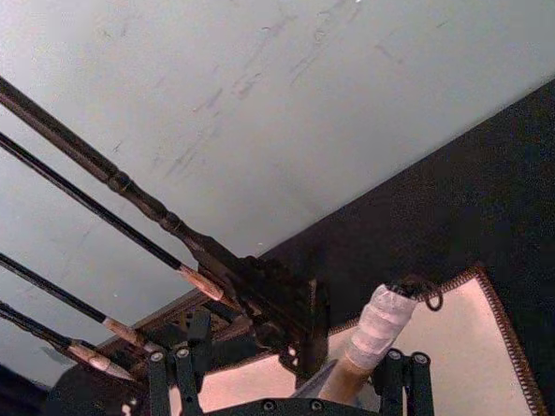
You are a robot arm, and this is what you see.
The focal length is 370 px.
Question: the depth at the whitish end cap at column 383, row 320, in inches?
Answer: 5.2 in.

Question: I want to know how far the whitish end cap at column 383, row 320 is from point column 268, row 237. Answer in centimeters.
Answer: 34.4 cm.

